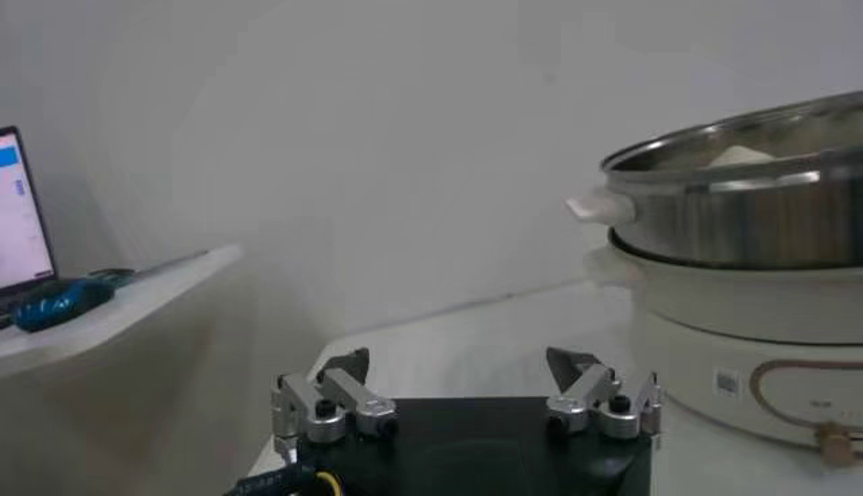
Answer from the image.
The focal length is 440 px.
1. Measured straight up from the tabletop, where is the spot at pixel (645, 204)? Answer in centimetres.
Measured up from the tabletop, the spot at pixel (645, 204) is at 19.2 cm.
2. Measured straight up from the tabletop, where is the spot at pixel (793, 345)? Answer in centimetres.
Relative to the tabletop, the height of the spot at pixel (793, 345) is 9.1 cm.
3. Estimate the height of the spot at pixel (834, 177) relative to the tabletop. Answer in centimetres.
Relative to the tabletop, the height of the spot at pixel (834, 177) is 20.5 cm.
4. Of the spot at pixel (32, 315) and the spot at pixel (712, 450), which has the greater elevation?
Of the spot at pixel (32, 315) and the spot at pixel (712, 450), the spot at pixel (32, 315) is higher.
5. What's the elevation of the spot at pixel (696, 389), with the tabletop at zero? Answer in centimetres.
Measured up from the tabletop, the spot at pixel (696, 389) is at 3.6 cm.
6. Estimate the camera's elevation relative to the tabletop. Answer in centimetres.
The camera is 28.3 cm above the tabletop.
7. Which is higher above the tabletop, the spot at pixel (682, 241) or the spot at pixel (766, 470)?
The one that's higher is the spot at pixel (682, 241).
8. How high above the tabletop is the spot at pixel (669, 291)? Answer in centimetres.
The spot at pixel (669, 291) is 11.9 cm above the tabletop.
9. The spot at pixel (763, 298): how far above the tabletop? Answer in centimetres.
The spot at pixel (763, 298) is 12.6 cm above the tabletop.
